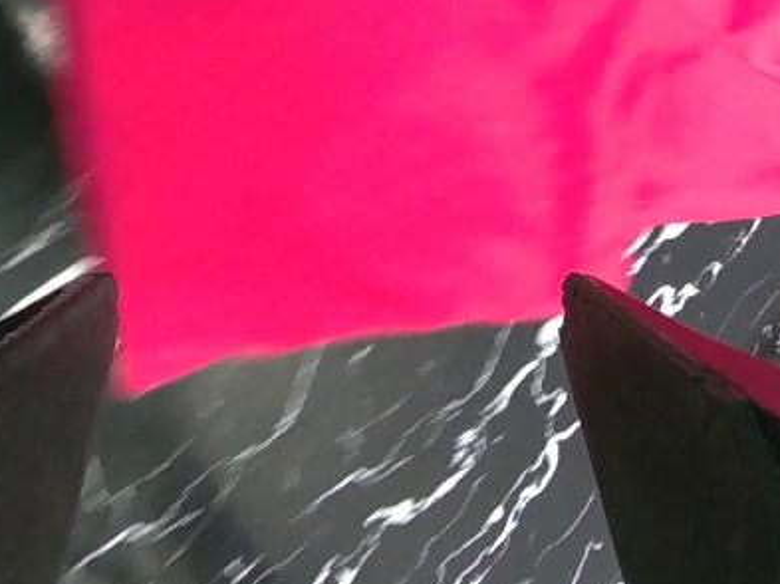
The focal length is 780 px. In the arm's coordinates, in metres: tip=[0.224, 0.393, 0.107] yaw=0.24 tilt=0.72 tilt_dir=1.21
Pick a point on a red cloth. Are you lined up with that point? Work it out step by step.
Red cloth: at (411, 50)
Spot straight below the gripper: (212, 190)
Error right in the image ~ 0.062 m
Error up in the image ~ 0.035 m
Image right, in the arm's axes = (cos(yaw), sin(yaw)) = (cos(0.24), sin(0.24)) = (0.971, 0.238)
Image up, in the arm's axes = (-sin(yaw), cos(yaw)) = (-0.238, 0.971)
Move = error right * image right + error up * image up = 0.062 * (0.971, 0.238) + 0.035 * (-0.238, 0.971) = (0.052, 0.049) m
New position = tip + move = (0.224, 0.393) + (0.052, 0.049) = (0.276, 0.442) m
Distance to move = sqrt(0.052**2 + 0.049**2) = 0.071 m
Lined up (within 0.02 m)? 0.071 >= 0.02, so no
